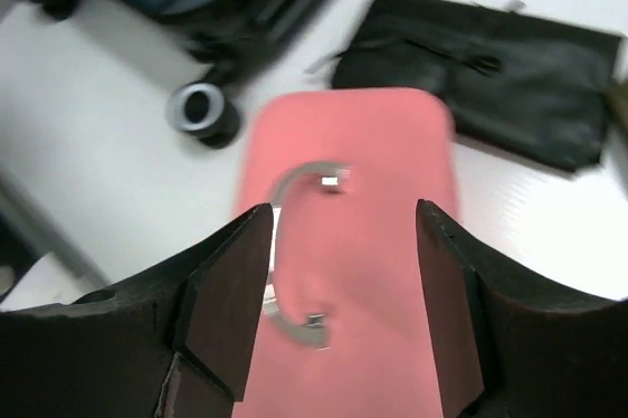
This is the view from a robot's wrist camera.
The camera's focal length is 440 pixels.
Operator: If the black pouch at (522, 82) were tagged 'small' and the wheel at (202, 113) tagged 'large', would the tags be wrong?
A: no
B: yes
Robot: B
Operator: Which way, left or right in the camera's view, would the black pouch move if kicked on the side turned toward the wheel?
A: left
B: right
Robot: B
Operator: Trimming one side off the image so that the wheel is cut out, which side goes, the left or right?
A: right
B: left
Robot: B
Operator: Once the photo is flipped left to right, which side of the frame holds the black pouch, left or right?
A: left
B: right
Robot: A
Operator: If one were laid flat on top of the other, which could completely hide the other from above, the black pouch or the wheel?
A: the black pouch
B: the wheel
Robot: A
